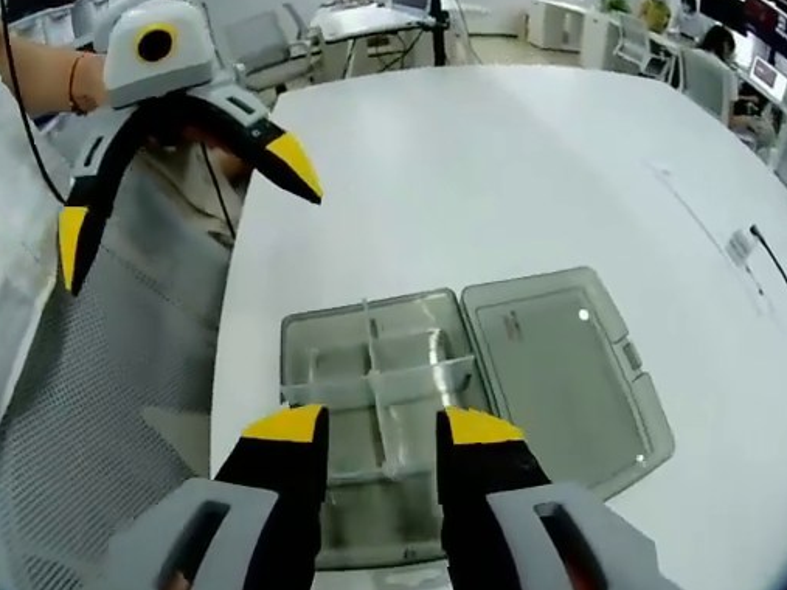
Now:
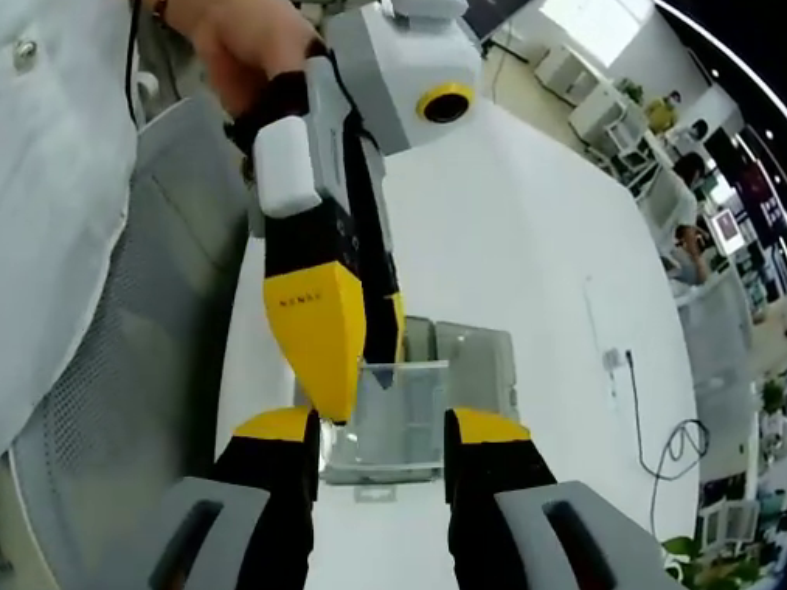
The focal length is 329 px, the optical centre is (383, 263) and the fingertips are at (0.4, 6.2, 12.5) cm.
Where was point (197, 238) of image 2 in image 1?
[183, 307]
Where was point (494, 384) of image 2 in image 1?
[594, 345]
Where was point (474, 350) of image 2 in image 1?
[548, 309]
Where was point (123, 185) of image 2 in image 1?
[44, 246]
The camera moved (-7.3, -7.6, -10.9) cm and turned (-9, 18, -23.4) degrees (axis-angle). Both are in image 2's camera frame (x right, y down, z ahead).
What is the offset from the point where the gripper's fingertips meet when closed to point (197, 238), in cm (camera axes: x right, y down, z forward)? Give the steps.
Same point in image 1: (183, 307)
Lens distortion: too large to triangulate
Estimated depth ≈ 28.3 cm
Right of the camera ≈ -18.0 cm
Down from the camera ≈ -2.4 cm
Offset = (right, down, depth) - fingertips = (-18.0, -2.4, 28.3) - (0.4, 6.2, 12.5) = (-18.4, -8.6, 15.8) cm
Would closing now pinch that exact spot? no
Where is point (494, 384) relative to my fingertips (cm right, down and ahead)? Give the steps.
Same point in image 1: (594, 345)
Lens distortion: too large to triangulate
Estimated depth ≈ 34.6 cm
Right of the camera ≈ 12.8 cm
Down from the camera ≈ 14.0 cm
Offset = (right, down, depth) - fingertips = (12.8, 14.0, 34.6) - (0.4, 6.2, 12.5) = (12.4, 7.8, 22.1) cm
Would closing now pinch that exact spot? no
